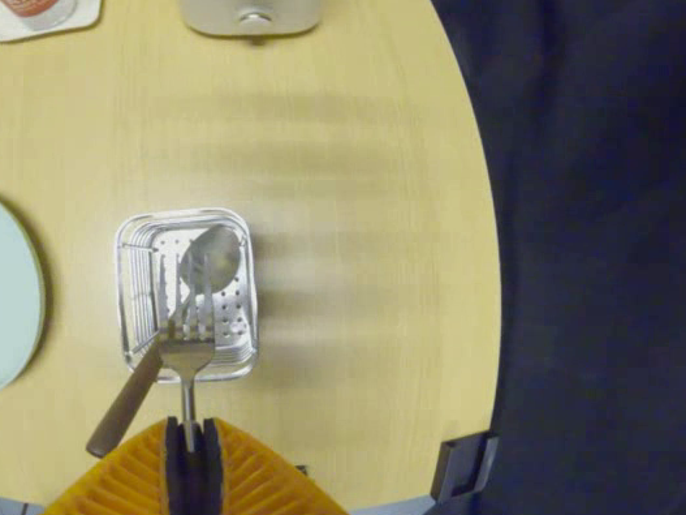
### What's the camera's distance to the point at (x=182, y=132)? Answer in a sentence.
In camera coordinates, the point at (x=182, y=132) has a depth of 11.8 in.

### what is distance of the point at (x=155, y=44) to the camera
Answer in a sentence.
The distance from the camera to the point at (x=155, y=44) is 11.6 in.

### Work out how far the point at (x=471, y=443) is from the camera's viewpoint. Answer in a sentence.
The estimated depth of the point at (x=471, y=443) from the camera is 13.2 in.

